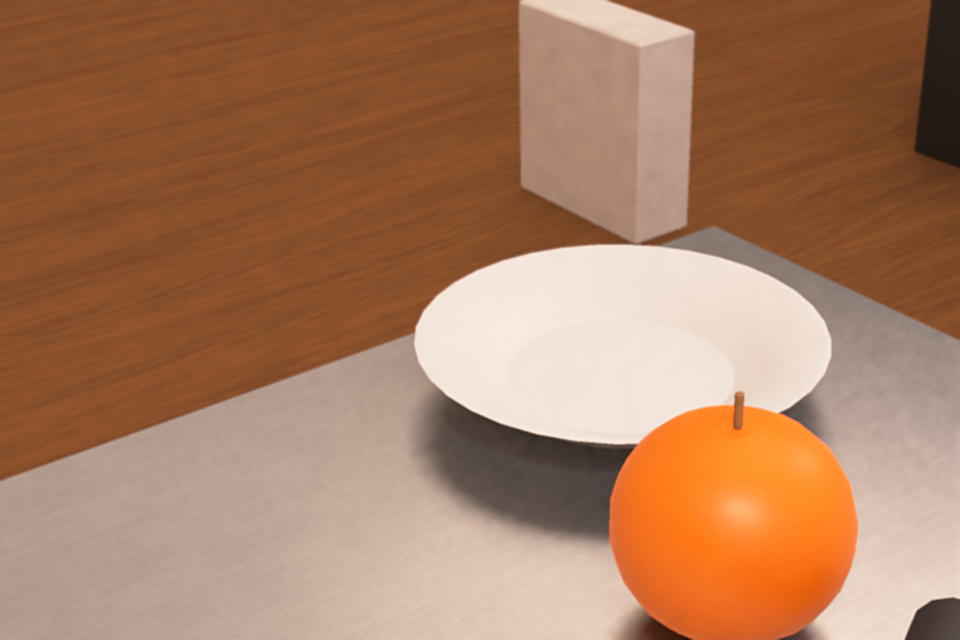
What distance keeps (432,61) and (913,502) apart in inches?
129.33

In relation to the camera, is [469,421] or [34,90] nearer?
[469,421]

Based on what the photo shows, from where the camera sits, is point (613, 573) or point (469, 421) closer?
point (613, 573)

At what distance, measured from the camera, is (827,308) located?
59.2 cm

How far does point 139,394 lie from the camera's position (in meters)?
2.37

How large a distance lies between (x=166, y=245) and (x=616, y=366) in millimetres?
2364

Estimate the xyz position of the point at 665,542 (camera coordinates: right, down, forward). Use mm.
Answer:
(46, 56, 396)

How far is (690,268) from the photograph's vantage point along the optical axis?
58.7 centimetres

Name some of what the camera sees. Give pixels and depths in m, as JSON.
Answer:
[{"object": "plate", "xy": [618, 341], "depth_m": 0.565}]

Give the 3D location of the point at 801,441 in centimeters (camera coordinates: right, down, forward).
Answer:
(8.2, 3.1, 40.7)

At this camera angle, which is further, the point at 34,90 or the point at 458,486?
the point at 34,90

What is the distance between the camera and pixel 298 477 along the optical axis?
0.50 meters

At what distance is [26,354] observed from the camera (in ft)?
8.15

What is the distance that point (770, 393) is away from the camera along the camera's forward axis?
1.681 feet

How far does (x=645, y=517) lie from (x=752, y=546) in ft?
0.09

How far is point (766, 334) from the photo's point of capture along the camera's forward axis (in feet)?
1.81

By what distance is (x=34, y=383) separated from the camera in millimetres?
2404

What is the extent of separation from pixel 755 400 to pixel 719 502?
0.12 metres
